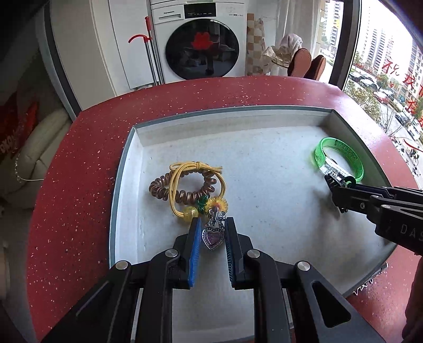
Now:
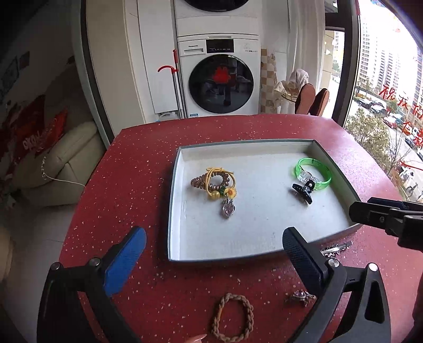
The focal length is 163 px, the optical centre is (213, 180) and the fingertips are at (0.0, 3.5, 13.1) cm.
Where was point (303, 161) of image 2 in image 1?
[324, 142]
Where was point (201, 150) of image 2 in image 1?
[169, 126]
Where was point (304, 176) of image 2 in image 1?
[331, 168]
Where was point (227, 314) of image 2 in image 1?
out of view
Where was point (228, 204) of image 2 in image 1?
[214, 225]
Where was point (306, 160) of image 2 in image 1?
[328, 140]
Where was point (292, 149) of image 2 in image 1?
[304, 121]
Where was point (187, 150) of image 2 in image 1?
[146, 129]
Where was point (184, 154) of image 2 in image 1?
[142, 135]
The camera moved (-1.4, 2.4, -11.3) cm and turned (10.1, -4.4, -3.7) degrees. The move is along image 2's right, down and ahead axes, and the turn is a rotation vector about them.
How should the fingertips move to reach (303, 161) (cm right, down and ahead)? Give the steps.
In image 1: (324, 142)
Lens distortion: too large to triangulate
Depth by eye ≈ 28.3 cm
Right of the camera ≈ 17.5 cm
Down from the camera ≈ -3.7 cm
Offset = (right, down, depth) - fingertips = (17.5, -3.7, 28.3) - (0.0, 3.5, 13.1) = (17.5, -7.2, 15.2) cm
Between the fingers? no
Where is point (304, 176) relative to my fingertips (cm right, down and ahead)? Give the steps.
In image 1: (331, 168)
Lens distortion: too large to triangulate
Depth by eye ≈ 25.4 cm
Right of the camera ≈ 16.0 cm
Down from the camera ≈ -0.6 cm
Offset = (right, down, depth) - fingertips = (16.0, -0.6, 25.4) - (0.0, 3.5, 13.1) = (16.0, -4.1, 12.3) cm
Between the fingers? no
